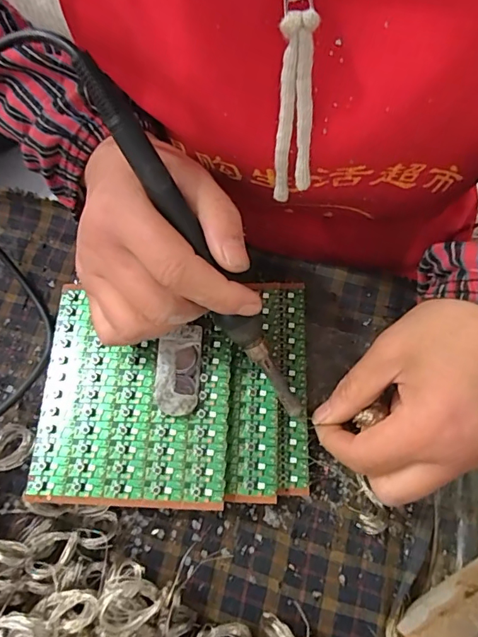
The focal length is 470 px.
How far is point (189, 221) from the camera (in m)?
0.219
